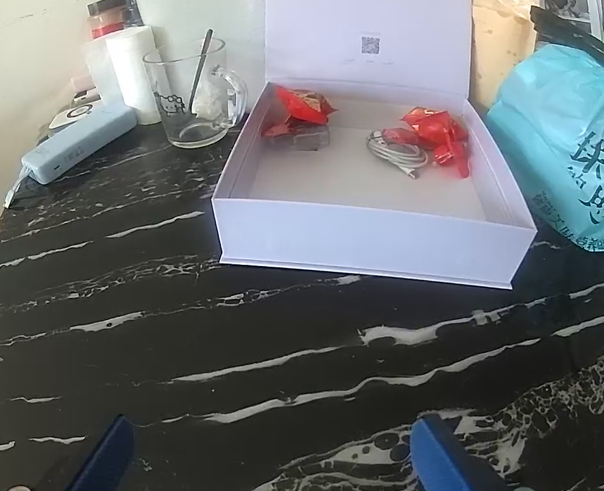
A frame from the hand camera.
Operator: Compute the depth of the spot at pixel (x=147, y=92) in camera coordinates. Give it in cm. No need to be exact. Write numbers in words.
Robot: Forty-four centimetres
Operator: Compute the depth of the pale blue power bank at (x=78, y=146) in camera coordinates. Give it in cm. No need to be exact. Write numbers in words.
Robot: Forty centimetres
Operator: Compute the depth of the spot at pixel (x=363, y=28) in camera coordinates. Give it in cm. No need to be exact. Write numbers in words.
Robot: Thirty-seven centimetres
Operator: Compute the depth of the black marble counter at (x=287, y=353) in camera coordinates. Give it in cm. No need to be exact. Write numbers in words.
Robot: Twenty-three centimetres
Operator: Compute the depth of the spot at pixel (x=123, y=94) in camera coordinates. Give it in cm. No need to be exact. Write numbers in words.
Robot: Forty-five centimetres
Operator: Compute the depth of the spot at pixel (x=404, y=239) in camera coordinates. Give it in cm. No need to be exact. Write numbers in words.
Robot: Twenty-five centimetres
Operator: Estimate the distance that separates the pale blue power bank at (x=78, y=146) and the black marble counter at (x=287, y=353). Give it in cm. No need to be exact. Write numbers in words.
Robot: Thirty-six centimetres
